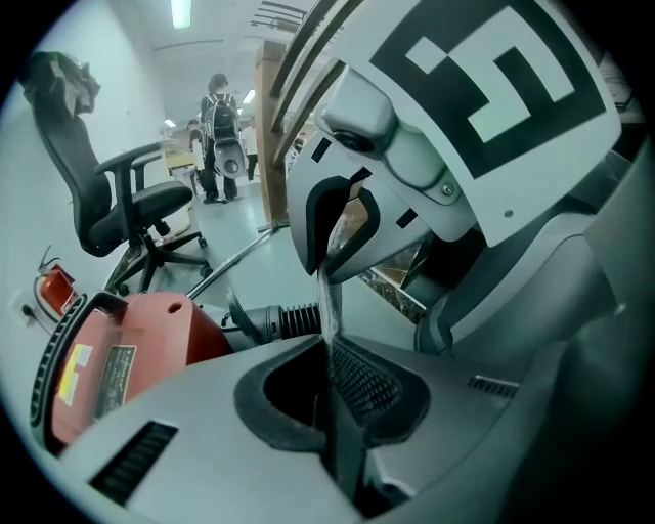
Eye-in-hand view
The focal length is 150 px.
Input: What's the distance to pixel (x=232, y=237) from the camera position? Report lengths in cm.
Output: 104.8 cm.
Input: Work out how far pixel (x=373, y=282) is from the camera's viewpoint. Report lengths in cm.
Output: 70.5 cm.
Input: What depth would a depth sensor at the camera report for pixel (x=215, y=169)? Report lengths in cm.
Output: 156.1 cm.
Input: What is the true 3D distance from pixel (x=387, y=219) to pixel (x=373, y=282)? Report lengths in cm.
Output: 64.2 cm.
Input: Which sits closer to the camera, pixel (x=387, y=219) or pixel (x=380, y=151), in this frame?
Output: Pixel (x=380, y=151).
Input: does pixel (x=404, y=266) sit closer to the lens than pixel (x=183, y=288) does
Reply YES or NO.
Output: YES.
